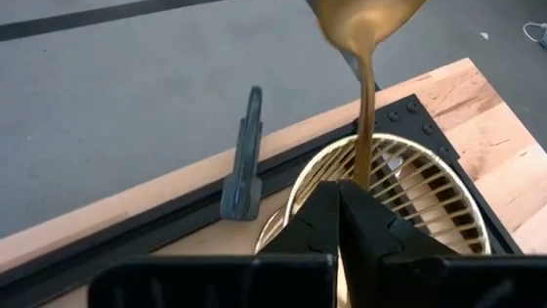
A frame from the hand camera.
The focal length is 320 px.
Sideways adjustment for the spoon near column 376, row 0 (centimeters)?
right by 1.1cm
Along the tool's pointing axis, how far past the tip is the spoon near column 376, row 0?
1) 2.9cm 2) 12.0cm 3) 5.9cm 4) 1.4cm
4
